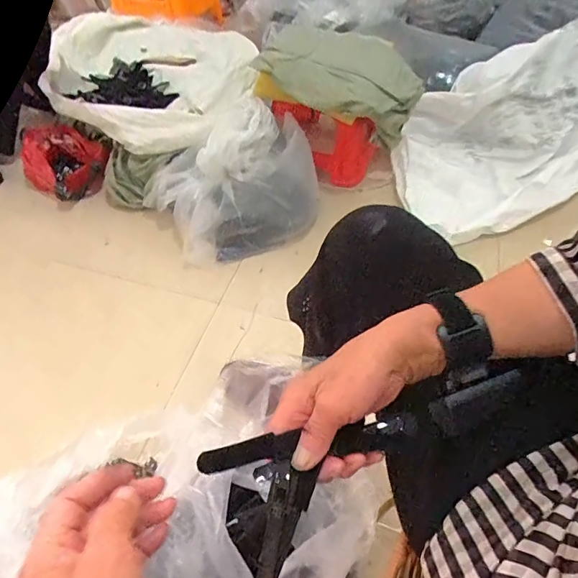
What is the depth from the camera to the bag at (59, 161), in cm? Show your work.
Edge pixels: (20, 157), (108, 157)
Physical size parallel to the image plane ~ 24.8 cm
Size in pixels = 108 - 20 = 88 px
Focal length ~ 440 px
Distance = focal length * physical size / size in pixels = 440 * 24.8 / 88 = 124.0 cm
